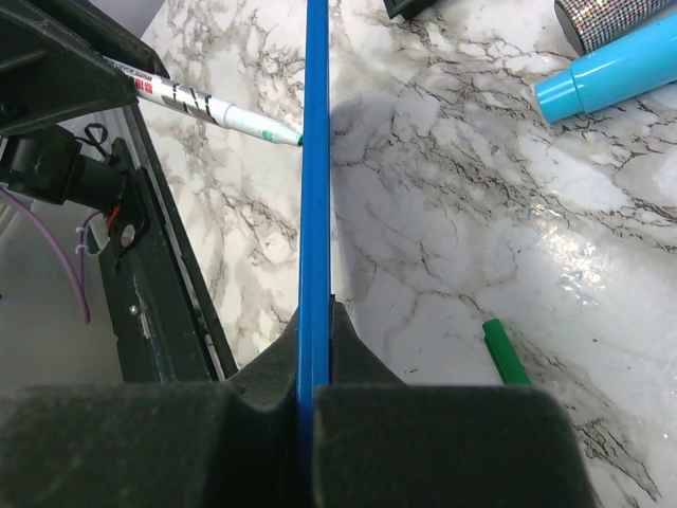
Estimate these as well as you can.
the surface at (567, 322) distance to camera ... 23 centimeters
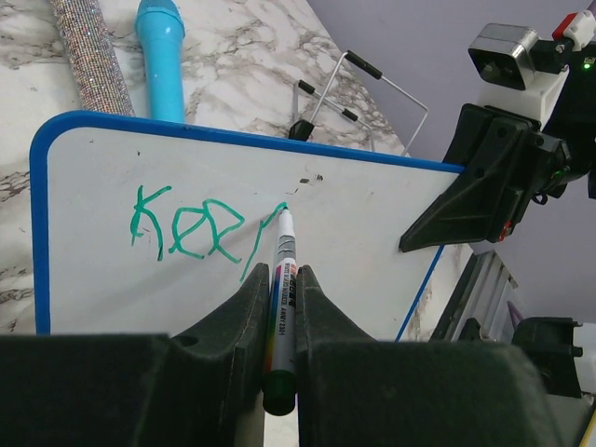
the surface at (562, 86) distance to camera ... 26 centimeters
